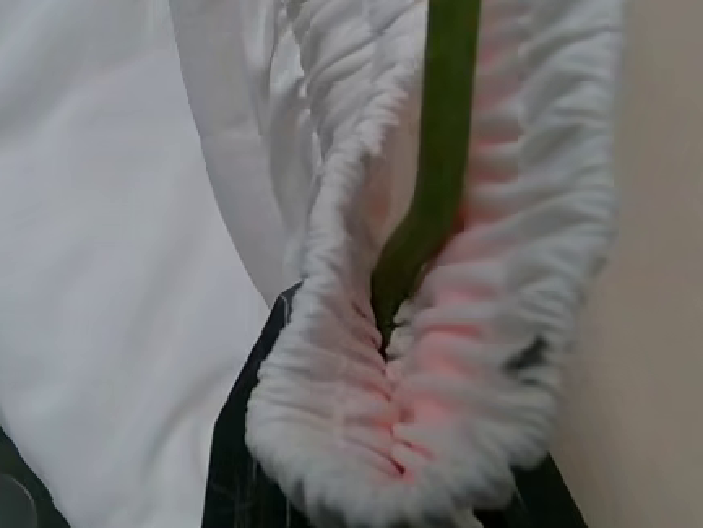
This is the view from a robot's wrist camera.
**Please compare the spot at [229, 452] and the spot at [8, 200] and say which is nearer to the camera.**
spot at [229, 452]

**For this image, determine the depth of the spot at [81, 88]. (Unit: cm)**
20.0

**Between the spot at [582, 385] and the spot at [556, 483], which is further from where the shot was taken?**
spot at [582, 385]

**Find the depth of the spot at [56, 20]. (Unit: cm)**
20.7

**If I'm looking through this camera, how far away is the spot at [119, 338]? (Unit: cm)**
18.0

